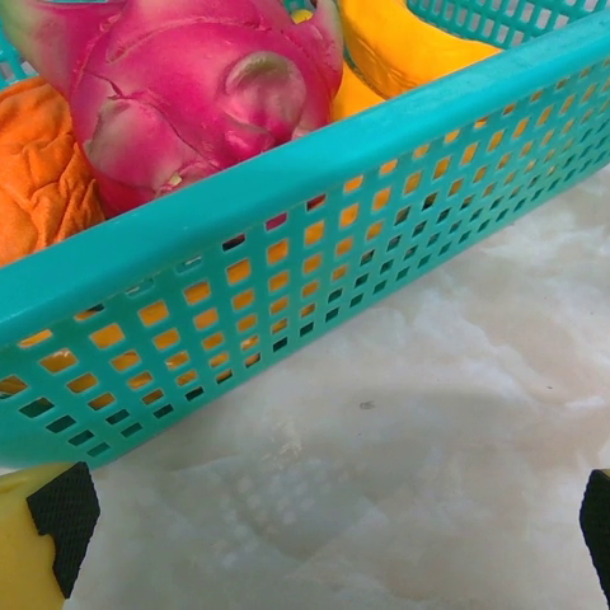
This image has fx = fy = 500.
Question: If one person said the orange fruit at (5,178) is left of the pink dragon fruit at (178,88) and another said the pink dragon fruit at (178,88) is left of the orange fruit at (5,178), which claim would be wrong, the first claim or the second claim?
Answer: the second claim

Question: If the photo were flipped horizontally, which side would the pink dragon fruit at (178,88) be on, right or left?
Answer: right

